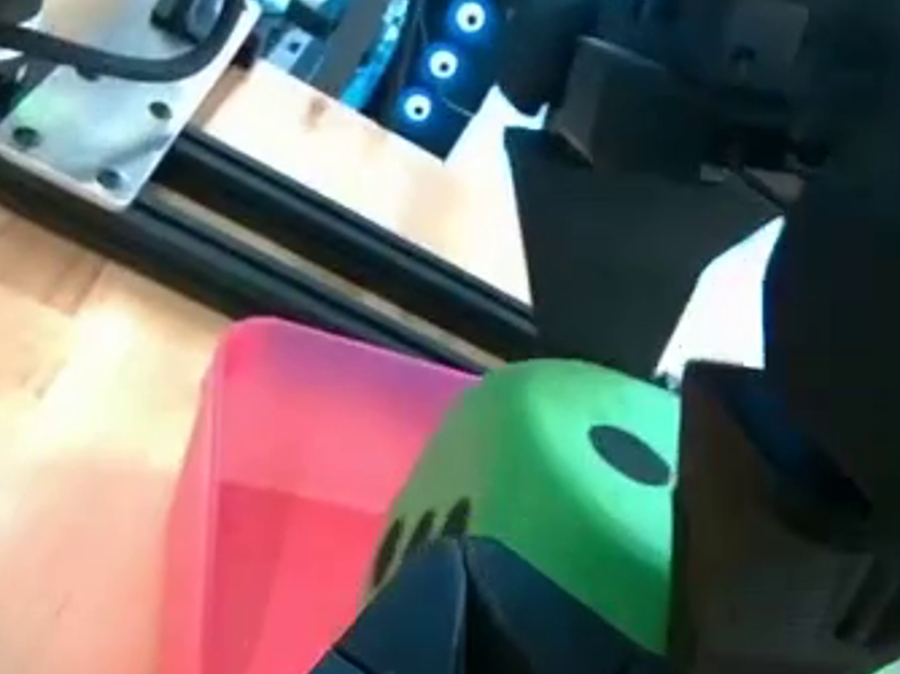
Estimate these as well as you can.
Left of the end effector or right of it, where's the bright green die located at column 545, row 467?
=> right
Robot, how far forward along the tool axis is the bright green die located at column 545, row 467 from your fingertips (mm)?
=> 40
